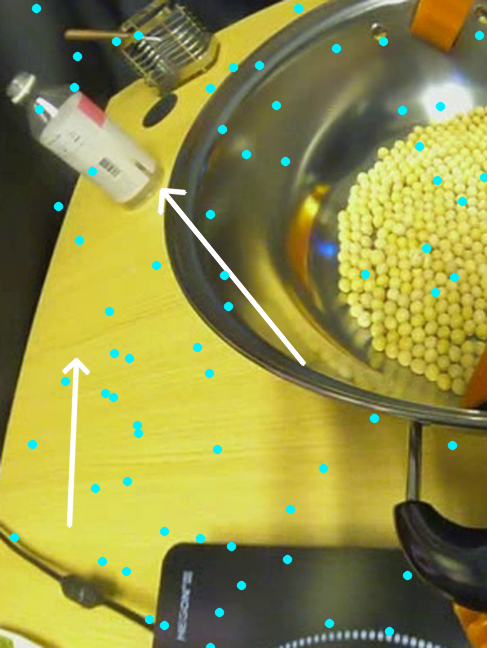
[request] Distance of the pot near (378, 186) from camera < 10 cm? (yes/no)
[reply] no
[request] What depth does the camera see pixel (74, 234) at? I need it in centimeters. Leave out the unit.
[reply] 56.7
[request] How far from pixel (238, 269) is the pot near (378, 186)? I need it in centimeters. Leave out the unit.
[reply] 9.9
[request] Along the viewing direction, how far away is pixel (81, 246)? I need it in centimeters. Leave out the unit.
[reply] 54.5
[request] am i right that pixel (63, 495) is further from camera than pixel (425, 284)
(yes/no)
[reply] yes
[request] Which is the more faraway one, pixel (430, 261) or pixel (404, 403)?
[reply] pixel (430, 261)
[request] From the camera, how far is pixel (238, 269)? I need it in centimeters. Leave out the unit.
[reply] 21.0
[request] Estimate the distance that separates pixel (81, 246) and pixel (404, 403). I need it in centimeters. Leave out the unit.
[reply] 48.9
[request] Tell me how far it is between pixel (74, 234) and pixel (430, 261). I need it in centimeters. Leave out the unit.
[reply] 46.4
